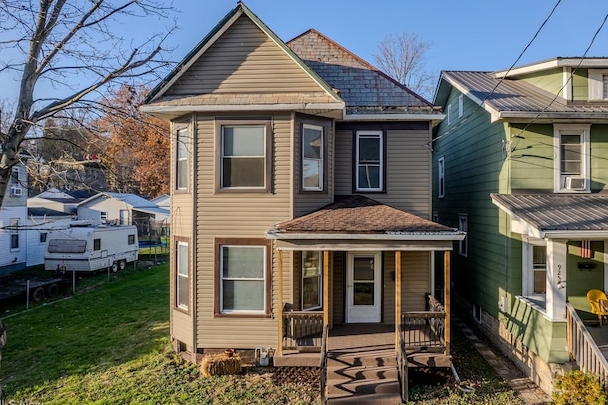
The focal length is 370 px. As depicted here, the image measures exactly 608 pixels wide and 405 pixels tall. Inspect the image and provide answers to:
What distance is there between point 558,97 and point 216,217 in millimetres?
9758

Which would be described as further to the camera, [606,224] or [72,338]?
[72,338]

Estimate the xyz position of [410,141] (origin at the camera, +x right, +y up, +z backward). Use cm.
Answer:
(288, 165, -1009)

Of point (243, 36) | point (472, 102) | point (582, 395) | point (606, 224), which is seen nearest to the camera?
point (582, 395)

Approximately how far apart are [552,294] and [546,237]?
127 centimetres

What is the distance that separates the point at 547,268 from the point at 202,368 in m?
7.90

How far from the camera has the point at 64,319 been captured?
1259 centimetres

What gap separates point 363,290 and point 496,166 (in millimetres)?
4996

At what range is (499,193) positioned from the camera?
9986 mm

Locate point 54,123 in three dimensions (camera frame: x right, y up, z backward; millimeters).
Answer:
(-4646, 1472, -7038)

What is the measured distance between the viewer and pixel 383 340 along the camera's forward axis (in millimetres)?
8658

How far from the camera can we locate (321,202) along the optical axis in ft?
31.0

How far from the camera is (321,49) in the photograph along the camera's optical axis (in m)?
11.6

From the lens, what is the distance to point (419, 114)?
9821mm

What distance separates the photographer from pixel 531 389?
7.86 m

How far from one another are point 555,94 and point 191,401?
1197 centimetres

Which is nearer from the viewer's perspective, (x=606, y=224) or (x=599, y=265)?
(x=606, y=224)

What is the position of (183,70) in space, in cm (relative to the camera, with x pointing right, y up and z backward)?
(-292, 320, -912)

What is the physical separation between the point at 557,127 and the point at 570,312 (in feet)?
15.6

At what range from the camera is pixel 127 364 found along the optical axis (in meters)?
8.86

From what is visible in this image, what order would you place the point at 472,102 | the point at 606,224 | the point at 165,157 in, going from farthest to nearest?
the point at 165,157 > the point at 472,102 > the point at 606,224

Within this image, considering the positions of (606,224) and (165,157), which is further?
(165,157)

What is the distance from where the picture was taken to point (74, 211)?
110 ft
